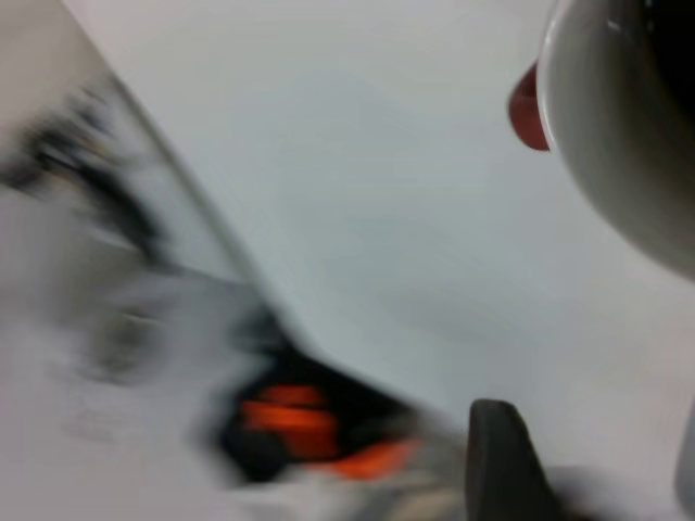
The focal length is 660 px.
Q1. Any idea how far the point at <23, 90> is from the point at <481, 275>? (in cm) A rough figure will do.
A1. They're about 54 cm apart.

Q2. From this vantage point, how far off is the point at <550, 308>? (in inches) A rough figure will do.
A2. Looks like 14 in.

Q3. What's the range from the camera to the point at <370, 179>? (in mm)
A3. That's 422 mm.

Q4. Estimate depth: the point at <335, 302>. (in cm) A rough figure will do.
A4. It's about 62 cm away.

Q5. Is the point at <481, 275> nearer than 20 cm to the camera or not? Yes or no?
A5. No.

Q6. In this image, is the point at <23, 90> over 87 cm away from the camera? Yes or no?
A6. No.

